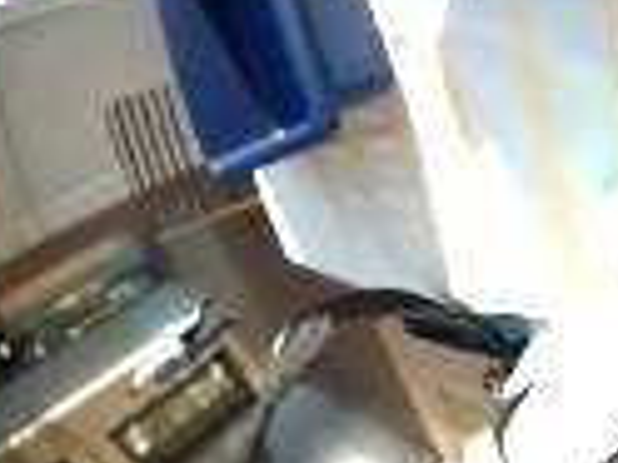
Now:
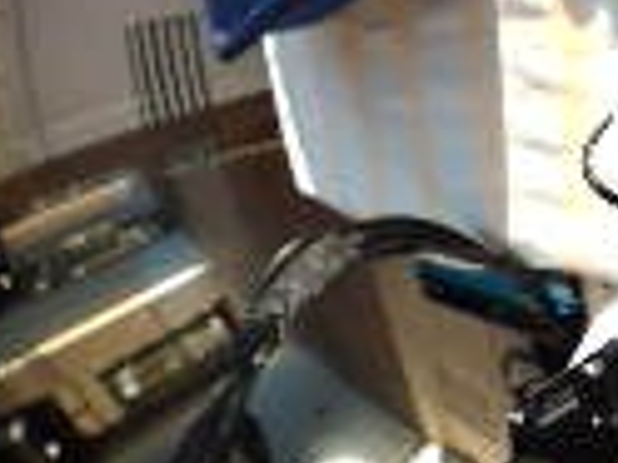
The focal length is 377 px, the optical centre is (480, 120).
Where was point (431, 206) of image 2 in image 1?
[396, 276]
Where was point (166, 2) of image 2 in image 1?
[139, 76]
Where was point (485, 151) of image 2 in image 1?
[426, 236]
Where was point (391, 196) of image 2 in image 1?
[365, 270]
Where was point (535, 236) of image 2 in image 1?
[473, 294]
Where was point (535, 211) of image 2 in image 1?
[469, 278]
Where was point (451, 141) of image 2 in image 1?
[402, 229]
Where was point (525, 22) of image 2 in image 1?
[439, 151]
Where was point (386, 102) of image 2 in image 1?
[349, 199]
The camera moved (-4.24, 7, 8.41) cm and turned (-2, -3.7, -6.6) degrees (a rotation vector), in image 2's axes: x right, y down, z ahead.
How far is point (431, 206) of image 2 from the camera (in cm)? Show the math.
Same point in image 1: (396, 276)
Lens distortion: too large to triangulate
Estimated depth: about 31.3 cm
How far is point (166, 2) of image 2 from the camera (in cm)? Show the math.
Same point in image 1: (139, 76)
Lens distortion: too large to triangulate
Estimated depth: about 106.3 cm
